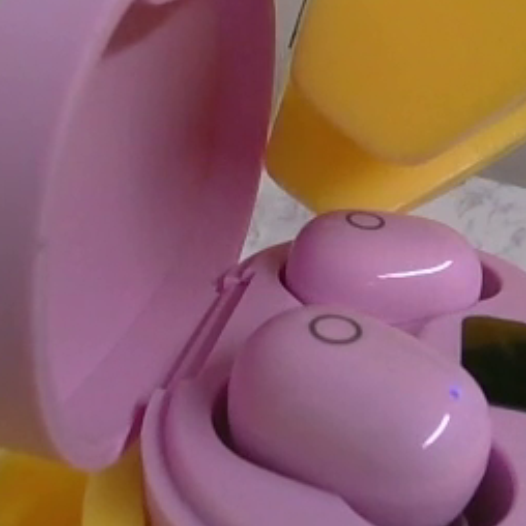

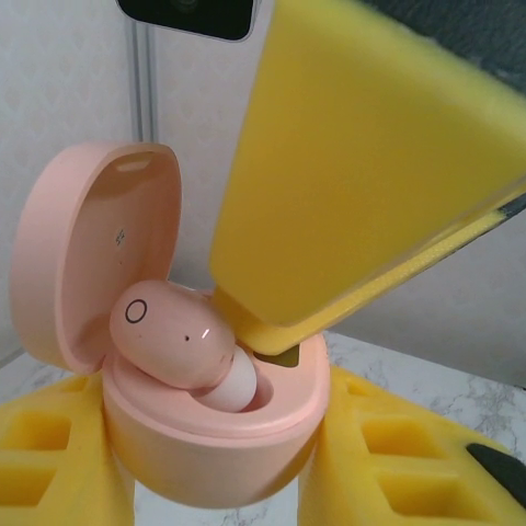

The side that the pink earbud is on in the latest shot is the left.
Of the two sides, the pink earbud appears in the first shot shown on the right.
